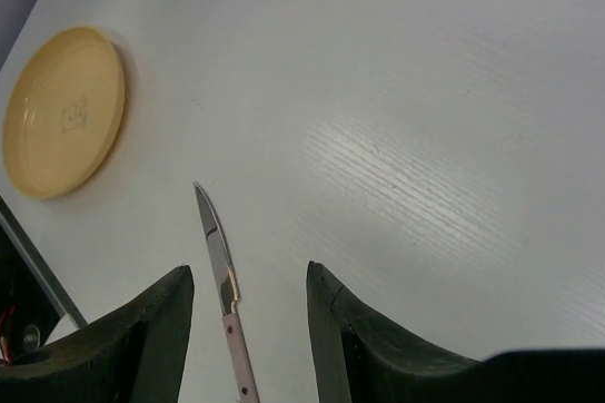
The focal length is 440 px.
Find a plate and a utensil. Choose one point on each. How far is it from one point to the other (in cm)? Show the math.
Plate: pixel (66, 105), depth: about 50.3 cm
Utensil: pixel (224, 274), depth: about 35.5 cm
Gap in the image plane: about 26.3 cm
Depth gap = 50.3 - 35.5 = 14.8 cm
Distance = sqrt(gap in the image plane^2 + depth gap^2) = sqrt(26.3^2 + 14.8^2) = 30.2 cm
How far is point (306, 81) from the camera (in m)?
0.346
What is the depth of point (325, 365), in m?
0.110
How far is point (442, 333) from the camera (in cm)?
26.6
